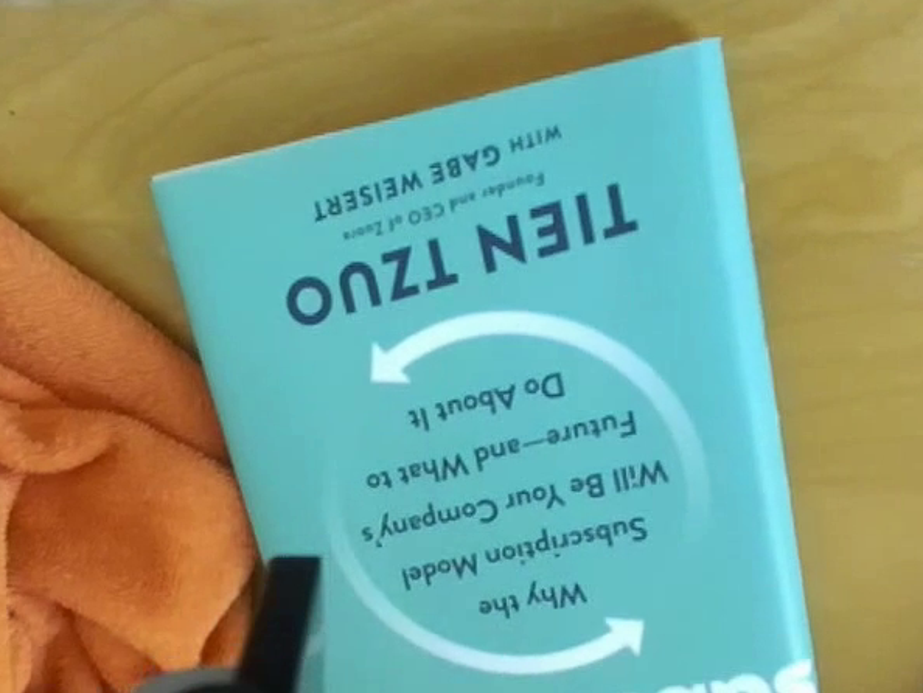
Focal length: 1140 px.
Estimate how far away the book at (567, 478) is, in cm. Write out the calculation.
Actual size ≈ 15.9 cm
Edge pixels: (265, 554), (777, 427)
Size in the image = sqrt((777 - 265)^2 + (554 - 427)^2) = 528 px
Depth = focal length * actual size / size in the image = 1140 * 15.9 / 528 = 34.3 cm
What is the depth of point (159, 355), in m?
0.366
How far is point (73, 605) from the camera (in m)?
0.370
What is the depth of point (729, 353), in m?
0.314
